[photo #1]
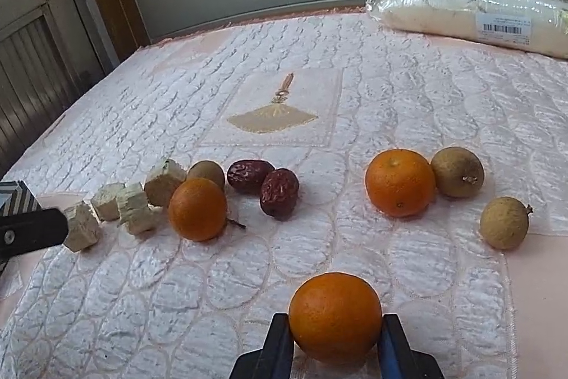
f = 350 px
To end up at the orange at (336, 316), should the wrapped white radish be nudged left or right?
left
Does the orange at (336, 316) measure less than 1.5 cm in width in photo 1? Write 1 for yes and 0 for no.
0
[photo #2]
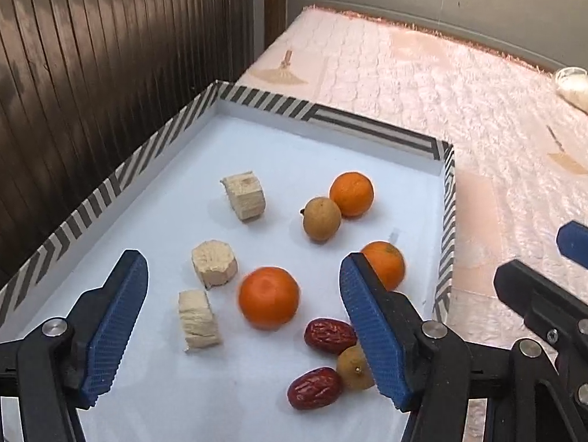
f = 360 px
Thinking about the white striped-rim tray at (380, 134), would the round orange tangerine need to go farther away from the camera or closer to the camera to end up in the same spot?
farther
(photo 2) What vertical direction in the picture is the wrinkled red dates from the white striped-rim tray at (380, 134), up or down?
down
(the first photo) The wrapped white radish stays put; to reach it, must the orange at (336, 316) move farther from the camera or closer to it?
farther
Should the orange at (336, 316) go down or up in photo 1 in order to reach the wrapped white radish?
up
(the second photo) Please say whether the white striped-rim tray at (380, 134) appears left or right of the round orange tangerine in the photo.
right
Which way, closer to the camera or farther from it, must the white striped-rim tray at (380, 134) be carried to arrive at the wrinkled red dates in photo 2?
closer
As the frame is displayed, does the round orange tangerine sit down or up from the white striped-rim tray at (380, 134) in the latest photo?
down
